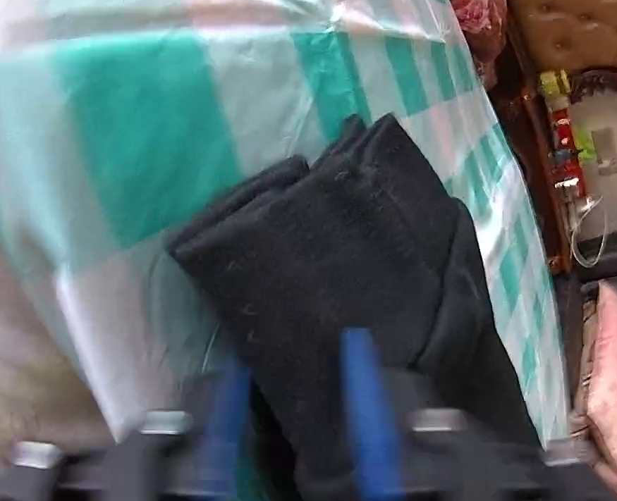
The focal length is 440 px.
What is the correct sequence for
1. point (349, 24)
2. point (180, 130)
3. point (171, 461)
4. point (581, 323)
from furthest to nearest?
point (581, 323)
point (349, 24)
point (180, 130)
point (171, 461)

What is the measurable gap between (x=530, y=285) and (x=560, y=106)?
99.5cm

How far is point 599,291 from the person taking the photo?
118.7 cm

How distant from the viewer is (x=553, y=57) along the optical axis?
1.188 m

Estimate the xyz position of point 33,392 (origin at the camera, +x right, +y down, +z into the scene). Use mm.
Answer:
(-148, 78, 193)

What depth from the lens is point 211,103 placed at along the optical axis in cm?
14.3

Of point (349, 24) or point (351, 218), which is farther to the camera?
point (349, 24)

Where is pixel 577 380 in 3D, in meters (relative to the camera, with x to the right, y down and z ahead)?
(0.695, 0.344, 0.939)

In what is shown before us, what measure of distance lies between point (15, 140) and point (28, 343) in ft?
0.500

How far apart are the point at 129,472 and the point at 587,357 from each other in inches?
49.66

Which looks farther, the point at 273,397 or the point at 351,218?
the point at 351,218

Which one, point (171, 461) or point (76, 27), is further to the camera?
point (76, 27)

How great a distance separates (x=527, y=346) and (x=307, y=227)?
450mm

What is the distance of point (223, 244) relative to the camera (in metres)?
0.125

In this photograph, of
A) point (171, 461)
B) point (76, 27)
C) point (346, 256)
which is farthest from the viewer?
point (346, 256)

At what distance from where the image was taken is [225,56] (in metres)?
0.151

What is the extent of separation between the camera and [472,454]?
0.068 metres

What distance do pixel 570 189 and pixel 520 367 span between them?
3.287ft

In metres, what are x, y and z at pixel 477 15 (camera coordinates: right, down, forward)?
(0.400, -0.547, 0.861)

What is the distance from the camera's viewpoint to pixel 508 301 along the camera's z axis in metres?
0.432

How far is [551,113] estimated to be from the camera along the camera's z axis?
1.198m

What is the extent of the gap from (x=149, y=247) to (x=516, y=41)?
1.502 meters

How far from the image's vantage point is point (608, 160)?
4.329ft
